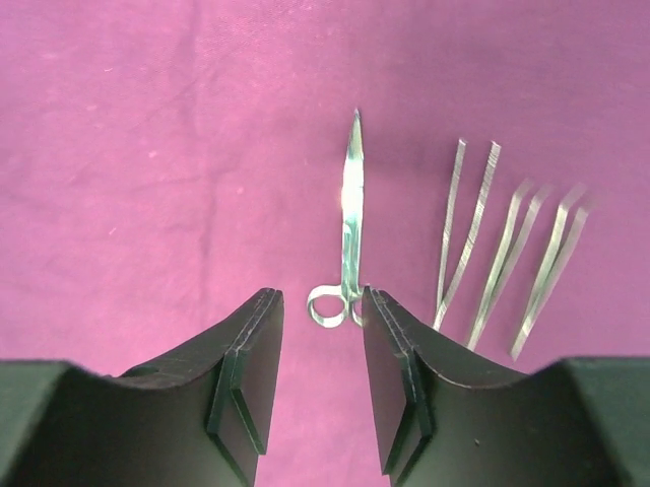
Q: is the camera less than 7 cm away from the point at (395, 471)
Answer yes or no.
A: No.
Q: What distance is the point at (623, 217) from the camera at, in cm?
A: Approximately 21.7 cm.
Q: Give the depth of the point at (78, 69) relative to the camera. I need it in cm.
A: Somewhere near 20.1 cm.
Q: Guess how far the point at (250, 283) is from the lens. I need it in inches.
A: The camera is 9.9 in from the point at (250, 283).
